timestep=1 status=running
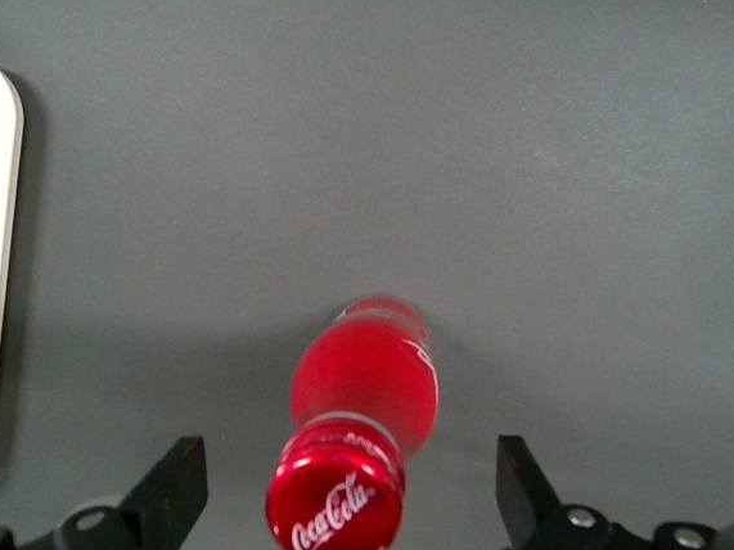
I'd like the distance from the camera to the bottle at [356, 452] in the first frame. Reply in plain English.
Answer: I'd say 9.8 cm.
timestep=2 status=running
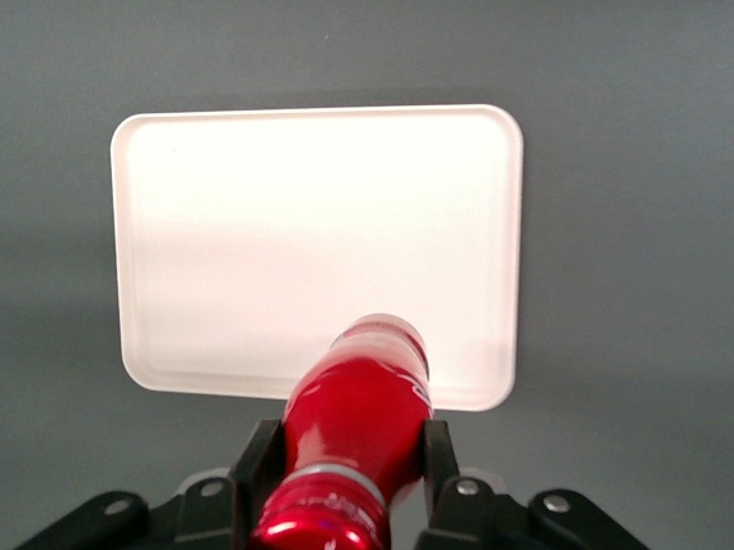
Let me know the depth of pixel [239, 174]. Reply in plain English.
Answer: 45.7 cm, roughly.
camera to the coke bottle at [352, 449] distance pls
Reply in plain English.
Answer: 13.1 cm from the camera.
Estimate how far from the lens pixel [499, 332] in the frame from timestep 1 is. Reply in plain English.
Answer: The camera is 27.8 cm from pixel [499, 332] in the frame from timestep 1.
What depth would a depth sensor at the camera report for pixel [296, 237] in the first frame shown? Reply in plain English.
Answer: Estimated at 28.0 cm.
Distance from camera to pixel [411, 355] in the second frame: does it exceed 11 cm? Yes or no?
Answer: Yes.
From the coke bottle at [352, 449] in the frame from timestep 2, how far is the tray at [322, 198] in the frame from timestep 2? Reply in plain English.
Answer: About 33.9 cm.
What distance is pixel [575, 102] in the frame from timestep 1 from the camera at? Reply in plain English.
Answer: The depth is 27.0 cm.
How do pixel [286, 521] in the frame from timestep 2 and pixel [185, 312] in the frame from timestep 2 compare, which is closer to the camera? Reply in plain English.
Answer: Closer: pixel [286, 521] in the frame from timestep 2
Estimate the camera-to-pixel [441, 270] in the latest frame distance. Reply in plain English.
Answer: Roughly 43.9 cm from the viewpoint.
